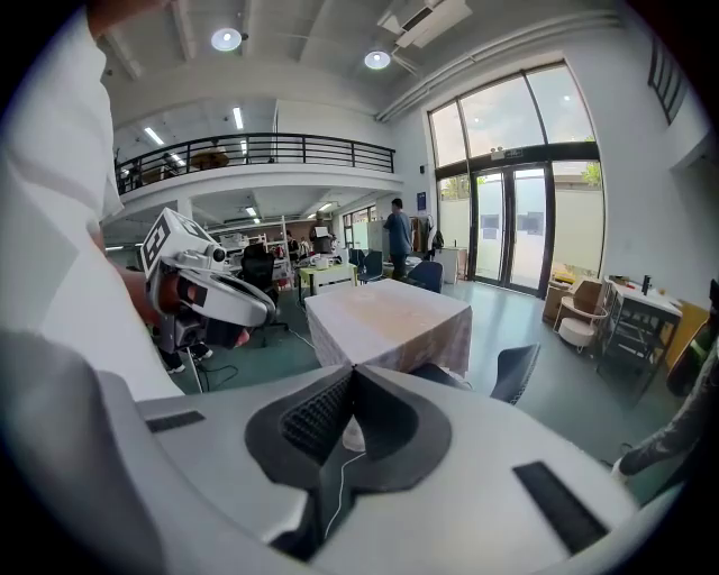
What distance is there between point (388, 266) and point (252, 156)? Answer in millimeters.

3931 mm.

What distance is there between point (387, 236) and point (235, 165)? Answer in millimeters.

4466 mm.

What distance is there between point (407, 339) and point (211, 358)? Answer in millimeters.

2171 mm.

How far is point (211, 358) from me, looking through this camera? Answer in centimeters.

149.9 cm.

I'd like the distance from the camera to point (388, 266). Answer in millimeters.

3699 mm.

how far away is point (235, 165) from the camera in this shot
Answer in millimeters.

2769 mm.

